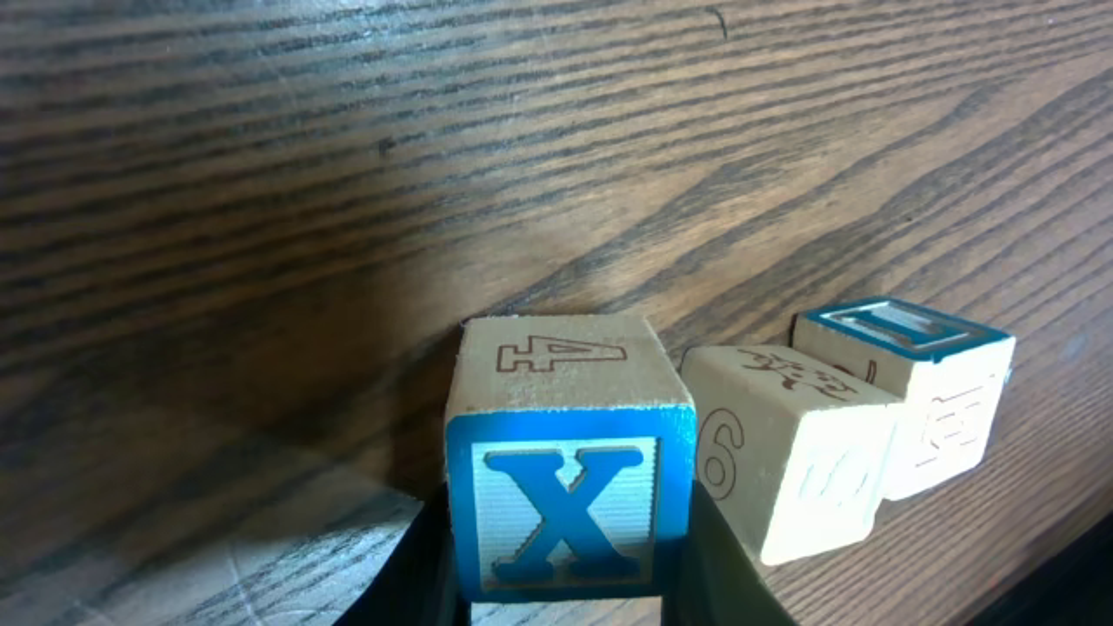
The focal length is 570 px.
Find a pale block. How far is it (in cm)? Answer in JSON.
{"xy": [797, 425], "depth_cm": 9.1}
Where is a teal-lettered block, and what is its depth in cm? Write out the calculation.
Position in the image: (569, 416)
Endpoints: (447, 460), (693, 455)
Size in pixels = √((693 − 447)² + (460 − 455)²) = 246 px
True size ≈ 3.0 cm
Distance from the camera = focal length × true size ÷ size in pixels = 570 × 3.0 ÷ 246 = 7.0 cm
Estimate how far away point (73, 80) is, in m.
0.064
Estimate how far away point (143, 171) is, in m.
0.069
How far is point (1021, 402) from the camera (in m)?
0.186
